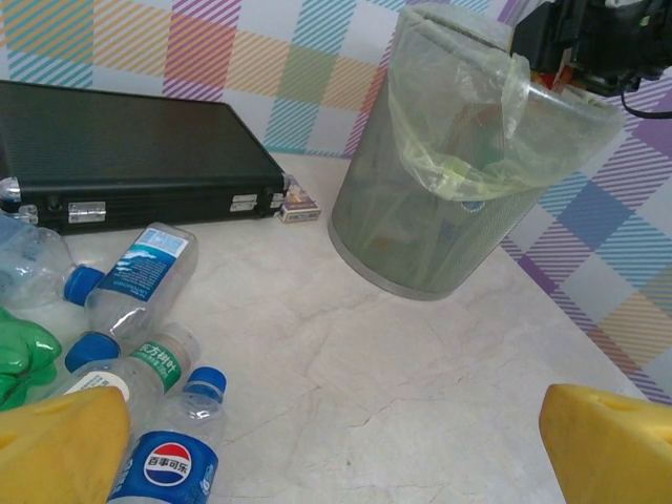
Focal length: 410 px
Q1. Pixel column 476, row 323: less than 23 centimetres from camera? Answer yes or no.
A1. no

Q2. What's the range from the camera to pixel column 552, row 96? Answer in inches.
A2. 13.7 inches

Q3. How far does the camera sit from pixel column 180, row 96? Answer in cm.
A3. 60.3 centimetres

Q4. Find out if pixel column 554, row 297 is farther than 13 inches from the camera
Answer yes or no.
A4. yes

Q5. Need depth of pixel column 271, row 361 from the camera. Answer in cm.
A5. 39.0 centimetres

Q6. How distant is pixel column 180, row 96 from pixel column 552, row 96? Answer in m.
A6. 0.493 metres

